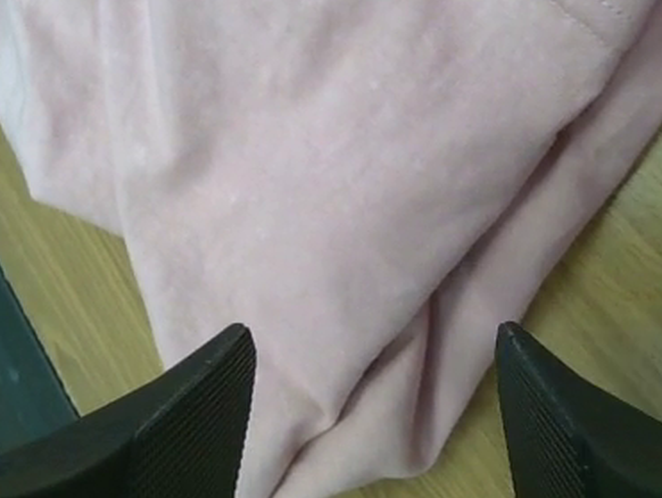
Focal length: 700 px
[INFO] real distance the surface at 520,86 to the surface at 496,136: 0.012 m
[INFO] depth to the surface at 520,86: 0.152 m
[INFO] direct distance the surface at 541,391–the surface at 650,316: 0.072 m
[INFO] camera-to-surface at 107,213 distance: 0.257 m
